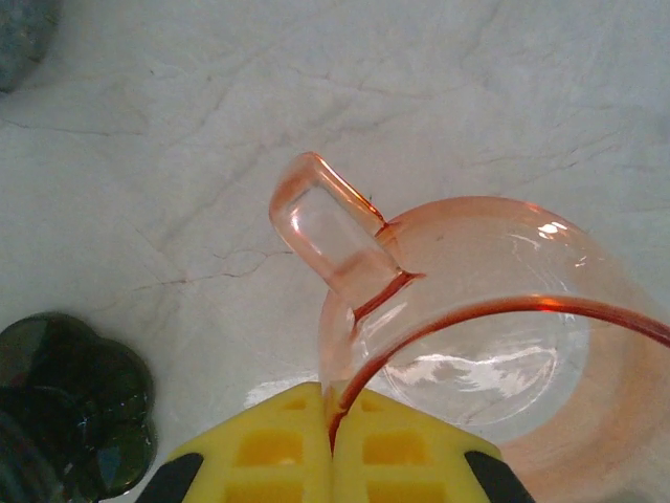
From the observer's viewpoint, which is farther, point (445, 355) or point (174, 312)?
point (174, 312)

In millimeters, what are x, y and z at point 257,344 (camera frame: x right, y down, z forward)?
(-33, 42, 189)

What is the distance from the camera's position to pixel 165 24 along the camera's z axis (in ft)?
0.56

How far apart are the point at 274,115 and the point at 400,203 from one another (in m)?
0.07

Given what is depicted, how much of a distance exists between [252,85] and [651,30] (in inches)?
6.46

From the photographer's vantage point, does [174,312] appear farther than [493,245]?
Yes

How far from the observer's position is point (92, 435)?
182mm

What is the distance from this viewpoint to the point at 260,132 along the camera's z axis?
17.6cm

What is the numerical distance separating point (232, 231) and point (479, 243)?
0.11 metres

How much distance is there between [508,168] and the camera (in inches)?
6.87

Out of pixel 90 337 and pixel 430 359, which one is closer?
pixel 430 359

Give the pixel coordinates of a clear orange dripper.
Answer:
(471,346)

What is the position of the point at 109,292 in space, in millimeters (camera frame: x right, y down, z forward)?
(-101, 18, 188)

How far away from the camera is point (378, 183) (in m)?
0.18

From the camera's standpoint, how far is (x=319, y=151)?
17.6 centimetres

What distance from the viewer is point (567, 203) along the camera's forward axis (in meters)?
0.17

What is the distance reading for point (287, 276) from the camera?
18.4cm

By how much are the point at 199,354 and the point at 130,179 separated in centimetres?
8.5
